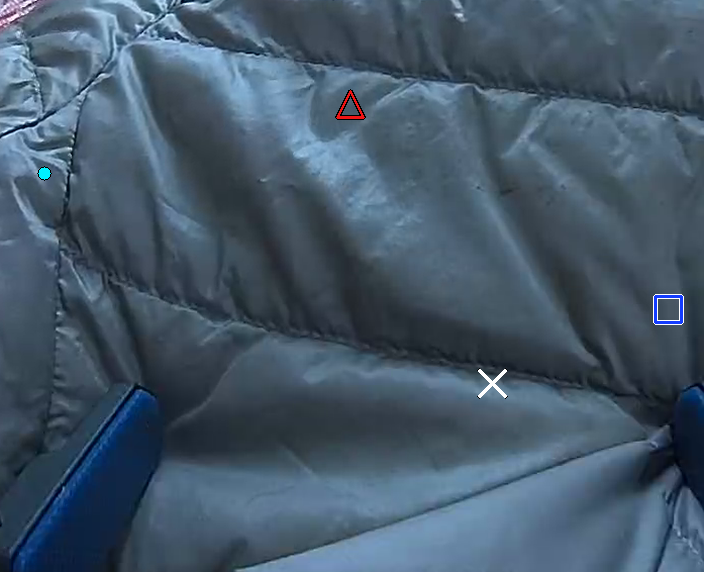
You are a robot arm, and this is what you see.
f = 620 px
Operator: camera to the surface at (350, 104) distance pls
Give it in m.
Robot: ~0.116 m
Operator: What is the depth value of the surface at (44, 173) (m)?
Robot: ~0.113 m
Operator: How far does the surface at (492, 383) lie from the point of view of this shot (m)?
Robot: ~0.096 m
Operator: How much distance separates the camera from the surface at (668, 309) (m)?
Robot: ~0.094 m
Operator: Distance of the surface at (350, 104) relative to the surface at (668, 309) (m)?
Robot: ~0.069 m
